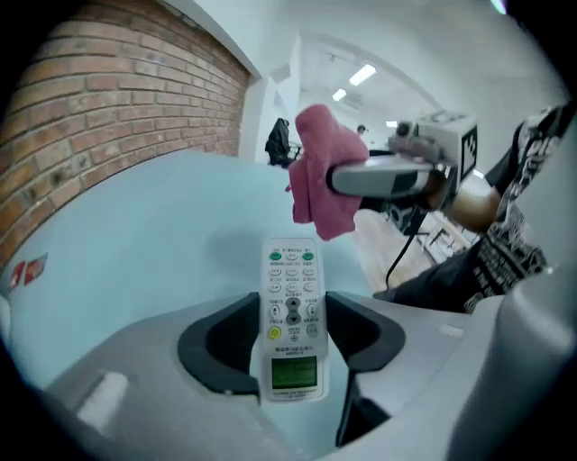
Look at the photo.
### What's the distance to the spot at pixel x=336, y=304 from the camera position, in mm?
86 millimetres

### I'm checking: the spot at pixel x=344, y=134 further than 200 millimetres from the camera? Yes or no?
no

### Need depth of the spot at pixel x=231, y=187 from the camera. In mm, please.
359 millimetres

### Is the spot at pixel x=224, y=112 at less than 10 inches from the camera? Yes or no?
no

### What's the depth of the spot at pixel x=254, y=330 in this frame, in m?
0.088 metres

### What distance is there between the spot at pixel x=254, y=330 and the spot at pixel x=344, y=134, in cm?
17.9 centimetres

